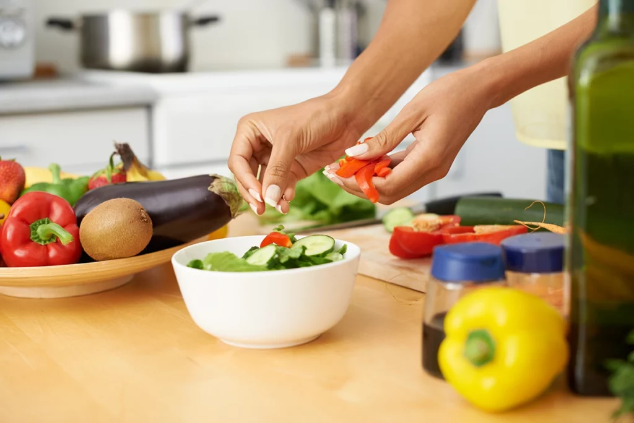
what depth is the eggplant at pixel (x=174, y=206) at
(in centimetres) Its depth is about 109.0 centimetres.
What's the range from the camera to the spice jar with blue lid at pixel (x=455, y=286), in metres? That's 0.821 metres.
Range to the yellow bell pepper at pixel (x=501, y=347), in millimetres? Somewhere near 782 millimetres.
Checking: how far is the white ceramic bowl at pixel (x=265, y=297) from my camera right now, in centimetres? Close to 88.8 centimetres.
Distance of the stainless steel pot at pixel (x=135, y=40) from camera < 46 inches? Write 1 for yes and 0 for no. 0
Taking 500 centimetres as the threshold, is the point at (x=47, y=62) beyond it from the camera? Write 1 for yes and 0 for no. 0
